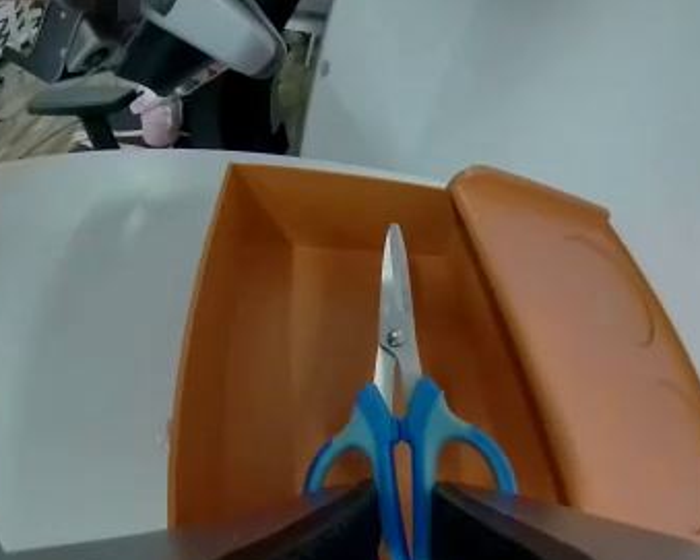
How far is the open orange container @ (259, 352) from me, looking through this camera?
0.163 m

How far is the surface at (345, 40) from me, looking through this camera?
0.470 m

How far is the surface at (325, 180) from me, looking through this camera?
0.177 m

